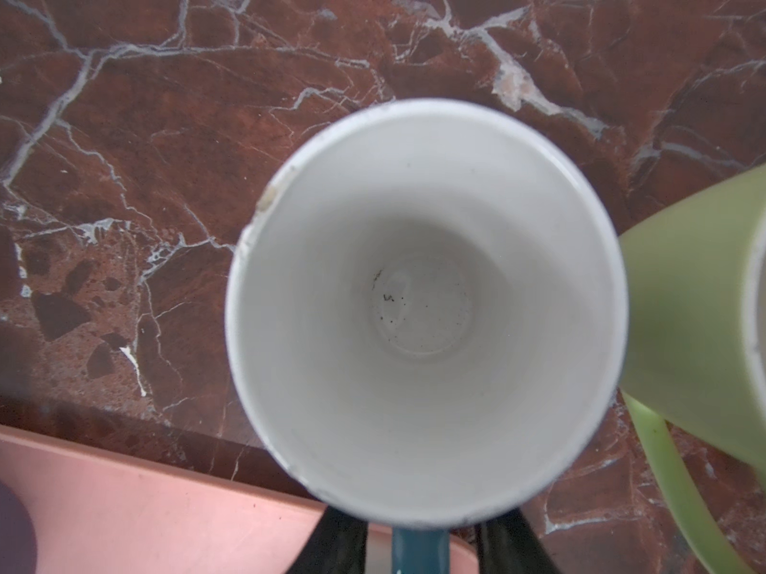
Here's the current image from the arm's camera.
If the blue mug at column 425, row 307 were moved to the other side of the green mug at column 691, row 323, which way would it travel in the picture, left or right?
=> right
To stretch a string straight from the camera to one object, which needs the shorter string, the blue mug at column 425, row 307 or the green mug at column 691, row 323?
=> the green mug
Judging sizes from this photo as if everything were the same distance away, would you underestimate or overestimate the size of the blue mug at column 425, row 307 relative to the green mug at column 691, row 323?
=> underestimate
